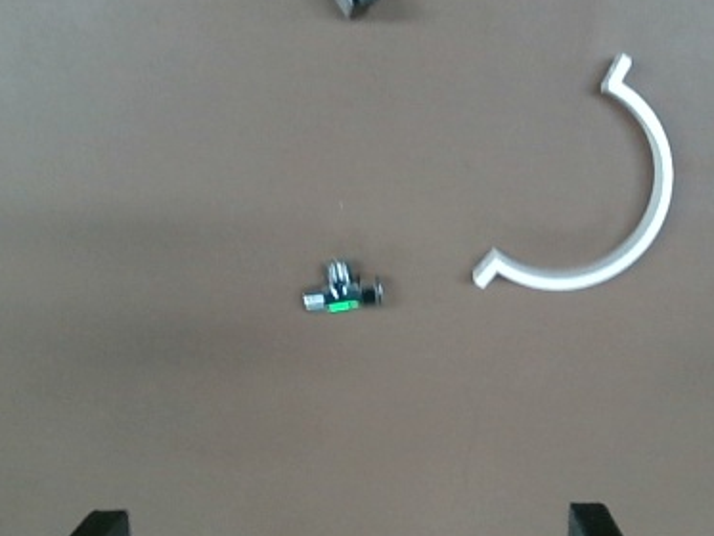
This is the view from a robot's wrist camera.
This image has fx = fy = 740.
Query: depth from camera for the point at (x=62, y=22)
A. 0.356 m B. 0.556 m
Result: B
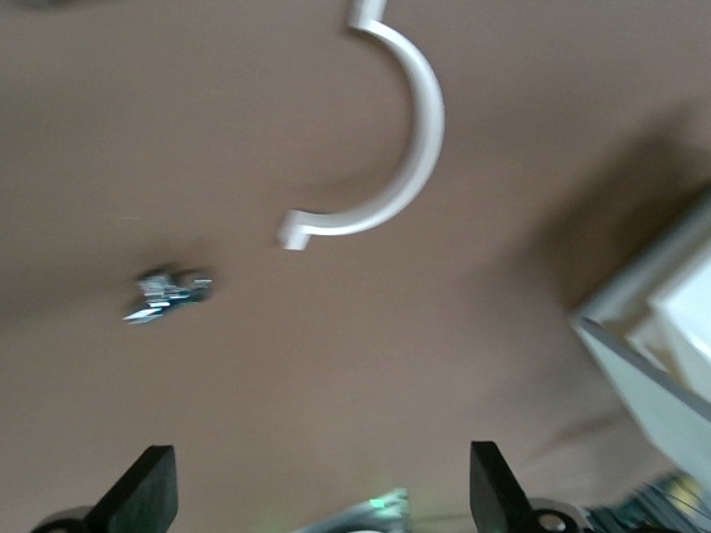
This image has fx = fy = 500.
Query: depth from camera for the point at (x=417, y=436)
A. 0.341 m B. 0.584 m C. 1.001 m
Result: B
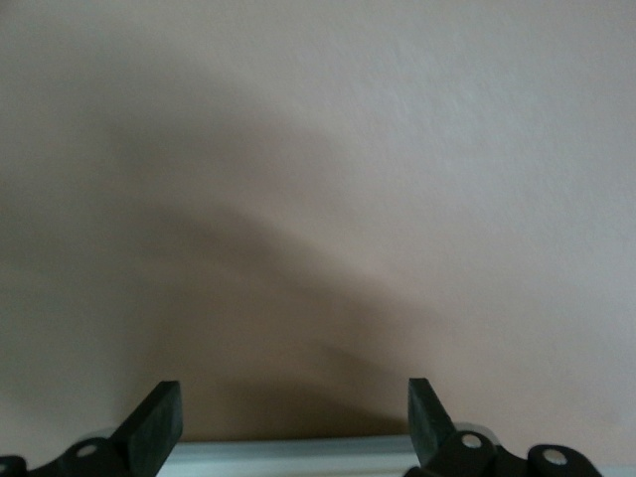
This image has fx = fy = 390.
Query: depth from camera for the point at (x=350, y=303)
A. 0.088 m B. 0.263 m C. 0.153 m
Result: B
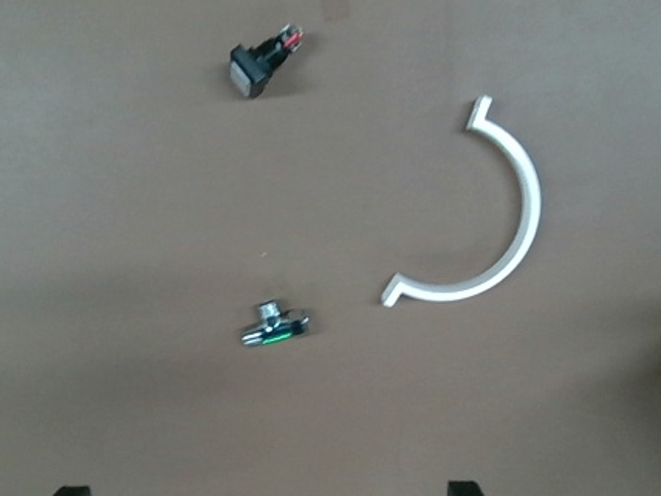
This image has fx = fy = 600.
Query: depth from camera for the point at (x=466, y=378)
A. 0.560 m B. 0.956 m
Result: A
